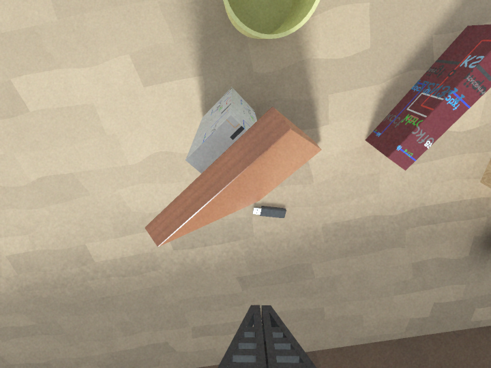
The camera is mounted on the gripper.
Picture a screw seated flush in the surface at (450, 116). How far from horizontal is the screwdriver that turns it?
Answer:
90°
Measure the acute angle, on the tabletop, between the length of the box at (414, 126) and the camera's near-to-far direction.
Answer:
37°
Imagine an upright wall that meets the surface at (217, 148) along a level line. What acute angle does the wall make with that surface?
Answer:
90°
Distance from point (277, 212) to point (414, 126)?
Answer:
21.5cm
